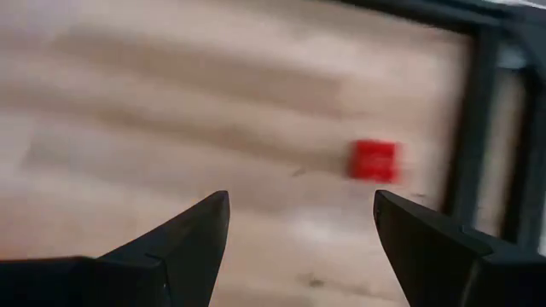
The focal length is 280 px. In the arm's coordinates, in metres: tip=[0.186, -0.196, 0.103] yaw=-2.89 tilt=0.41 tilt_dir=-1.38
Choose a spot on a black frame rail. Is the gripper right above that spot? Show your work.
Black frame rail: at (497, 24)
Spot straight below the gripper: (288, 184)
Offset right in the picture ≈ 0.174 m
Offset up in the picture ≈ 0.134 m
Picture right, in the arm's axes = (cos(yaw), sin(yaw)) = (cos(-2.89), sin(-2.89)) = (-0.969, -0.249)
Picture up, in the arm's axes = (-sin(yaw), cos(yaw)) = (0.249, -0.969)
Move = offset right · picture right + offset up · picture up = 0.174 · (-0.969, -0.249) + 0.134 · (0.249, -0.969) = (-0.135, -0.173) m
Goal = tip + move = (0.186, -0.196) + (-0.135, -0.173) = (0.051, -0.369) m
Length of the move = √((-0.135)² + (-0.173)²) = 0.219 m
Lined up (within 0.02 m)? 0.219 ≥ 0.02, so no
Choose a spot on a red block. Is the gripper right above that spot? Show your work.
Red block: at (372, 166)
Spot straight below the gripper: (288, 184)
Offset right in the picture ≈ 0.064 m
Offset up in the picture ≈ 0.015 m
Picture right, in the arm's axes = (cos(yaw), sin(yaw)) = (cos(-2.89), sin(-2.89)) = (-0.969, -0.249)
Picture up, in the arm's axes = (-sin(yaw), cos(yaw)) = (0.249, -0.969)
Move = offset right · picture right + offset up · picture up = 0.064 · (-0.969, -0.249) + 0.015 · (0.249, -0.969) = (-0.058, -0.030) m
Goal = tip + move = (0.186, -0.196) + (-0.058, -0.030) = (0.128, -0.226) m
Length of the move = √((-0.058)² + (-0.030)²) = 0.065 m
Lined up (within 0.02 m)? 0.065 ≥ 0.02, so no
